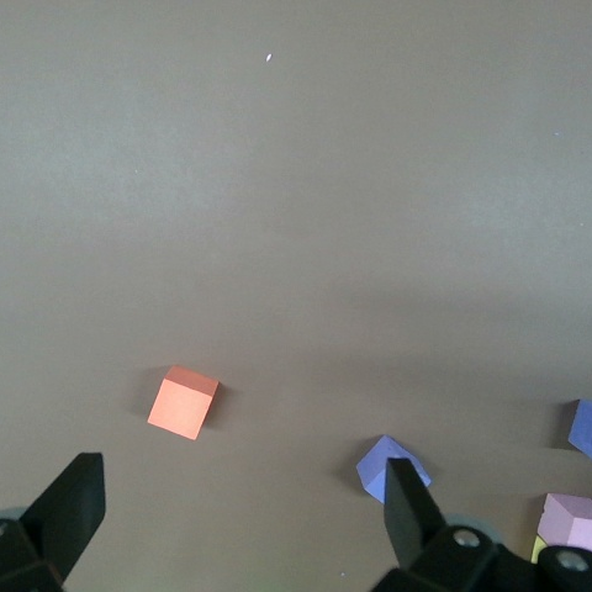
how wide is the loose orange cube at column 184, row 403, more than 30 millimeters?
Yep.
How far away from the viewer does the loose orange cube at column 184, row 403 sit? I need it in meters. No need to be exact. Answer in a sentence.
The camera is separated from the loose orange cube at column 184, row 403 by 0.57 meters.
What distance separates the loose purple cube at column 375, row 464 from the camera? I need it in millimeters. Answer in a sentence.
The loose purple cube at column 375, row 464 sits 600 millimeters from the camera.
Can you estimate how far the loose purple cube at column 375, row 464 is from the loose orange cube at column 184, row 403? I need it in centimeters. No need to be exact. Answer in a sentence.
The loose orange cube at column 184, row 403 and the loose purple cube at column 375, row 464 are 25 centimeters apart.
